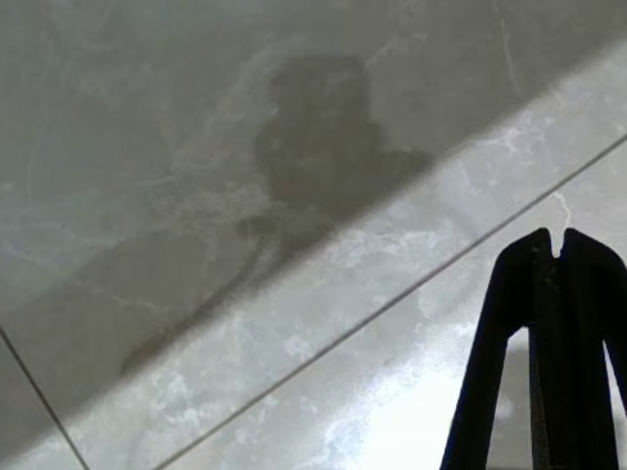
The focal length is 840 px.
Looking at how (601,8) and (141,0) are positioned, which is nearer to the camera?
(601,8)

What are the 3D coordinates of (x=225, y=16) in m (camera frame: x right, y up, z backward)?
(-0.074, 0.196, -0.806)

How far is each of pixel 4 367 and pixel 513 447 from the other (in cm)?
42.5

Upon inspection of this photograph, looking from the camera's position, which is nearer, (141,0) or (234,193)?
(234,193)

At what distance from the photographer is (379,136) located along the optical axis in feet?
2.455

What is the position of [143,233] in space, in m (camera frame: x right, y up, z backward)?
(-0.140, 0.000, -0.760)

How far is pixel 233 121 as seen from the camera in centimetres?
77.5

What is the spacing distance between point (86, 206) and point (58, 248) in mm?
43

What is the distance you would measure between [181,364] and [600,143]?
0.403 metres

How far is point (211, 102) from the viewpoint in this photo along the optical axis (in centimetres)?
78.4

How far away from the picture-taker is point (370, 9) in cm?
78.5

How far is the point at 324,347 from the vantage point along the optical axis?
704mm

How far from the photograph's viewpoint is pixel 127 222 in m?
0.765

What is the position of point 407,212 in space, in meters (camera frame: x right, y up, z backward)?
(0.082, 0.019, -0.724)

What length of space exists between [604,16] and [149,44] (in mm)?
410

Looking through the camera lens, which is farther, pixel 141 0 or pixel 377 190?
pixel 141 0

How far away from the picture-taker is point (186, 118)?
0.783m

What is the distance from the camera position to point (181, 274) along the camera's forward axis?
744 mm

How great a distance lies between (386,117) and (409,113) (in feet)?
0.068

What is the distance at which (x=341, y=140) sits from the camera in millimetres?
753

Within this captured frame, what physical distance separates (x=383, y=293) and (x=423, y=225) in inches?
2.68
